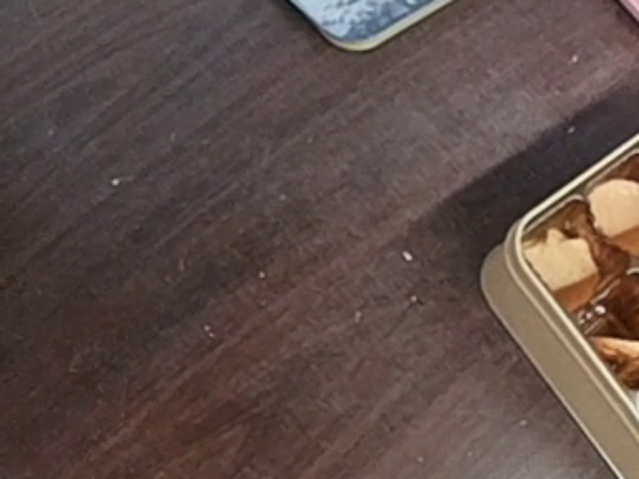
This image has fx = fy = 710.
Pixel (614,89) appears at a camera distance of 38.2 cm.
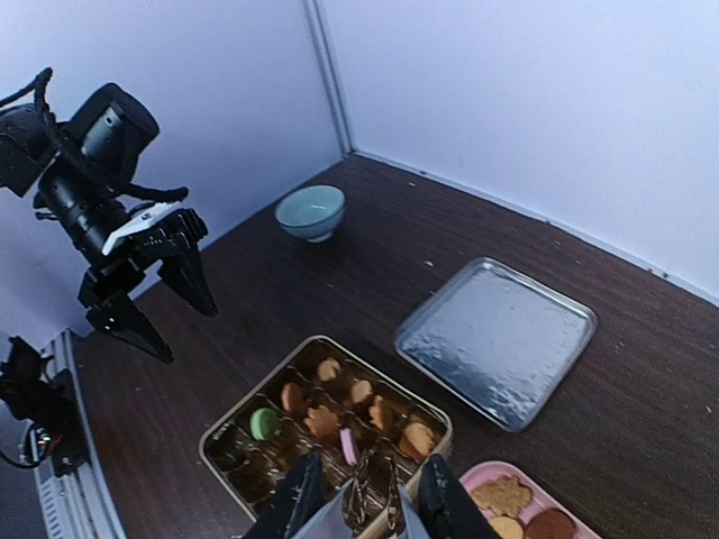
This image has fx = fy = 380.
Pixel (263,332) appears at a camera distance of 49.0 cm.
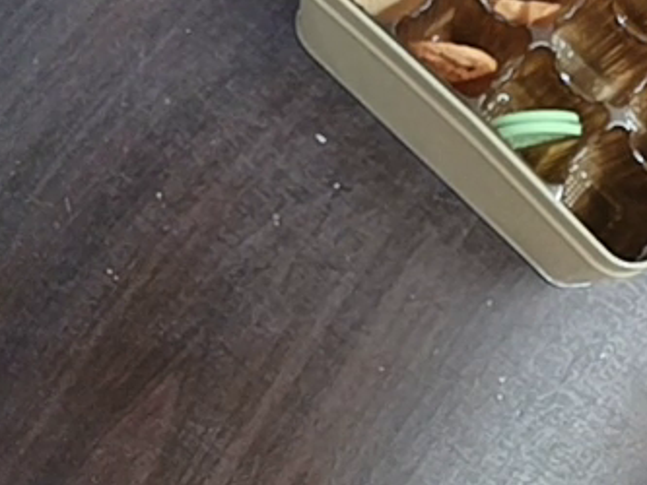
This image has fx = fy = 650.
Pixel (605,270) appears at a camera distance of 22.2 cm.
